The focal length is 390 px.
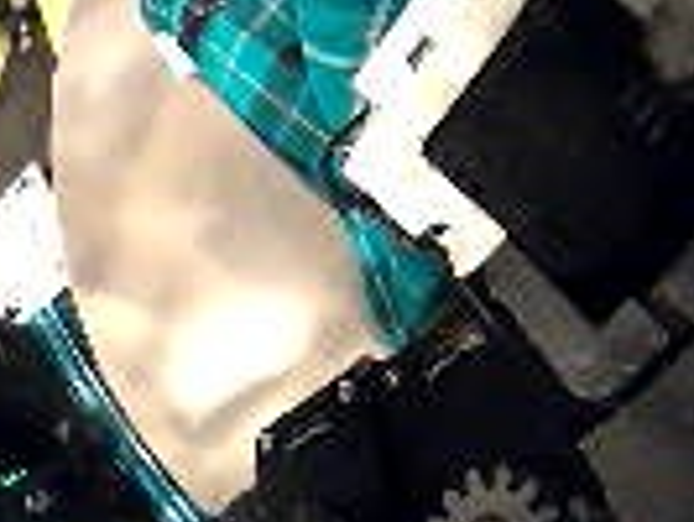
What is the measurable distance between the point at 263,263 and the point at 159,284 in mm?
88

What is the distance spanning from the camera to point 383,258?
22.6 cm

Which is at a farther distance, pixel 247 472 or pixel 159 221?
pixel 247 472

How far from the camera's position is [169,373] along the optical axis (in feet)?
0.993

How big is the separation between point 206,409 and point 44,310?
0.824 feet

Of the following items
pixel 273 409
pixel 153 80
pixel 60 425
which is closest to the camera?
pixel 153 80

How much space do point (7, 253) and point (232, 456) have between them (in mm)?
291

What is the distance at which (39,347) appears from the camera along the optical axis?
1.285 ft

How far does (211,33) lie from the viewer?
0.613ft

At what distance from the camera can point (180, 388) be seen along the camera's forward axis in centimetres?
30.4

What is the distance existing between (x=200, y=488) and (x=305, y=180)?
0.942 ft

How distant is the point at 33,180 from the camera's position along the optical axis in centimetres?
33.2

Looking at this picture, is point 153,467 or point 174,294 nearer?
point 174,294

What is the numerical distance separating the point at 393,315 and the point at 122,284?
0.211 metres

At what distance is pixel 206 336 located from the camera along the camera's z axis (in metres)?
0.291

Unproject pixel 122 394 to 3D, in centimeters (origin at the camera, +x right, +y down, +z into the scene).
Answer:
(-18.6, 12.9, 31.4)

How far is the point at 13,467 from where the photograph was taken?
1.100ft

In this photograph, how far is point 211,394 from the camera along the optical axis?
0.302 meters

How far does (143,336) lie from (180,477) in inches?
5.50

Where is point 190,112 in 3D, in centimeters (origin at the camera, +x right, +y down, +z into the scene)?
(-11.0, -10.5, 25.3)

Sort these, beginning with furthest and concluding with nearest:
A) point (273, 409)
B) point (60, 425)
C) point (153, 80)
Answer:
point (60, 425) → point (273, 409) → point (153, 80)

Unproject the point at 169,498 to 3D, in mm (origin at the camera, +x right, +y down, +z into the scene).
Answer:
(-183, 295, 419)

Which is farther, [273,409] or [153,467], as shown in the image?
[153,467]
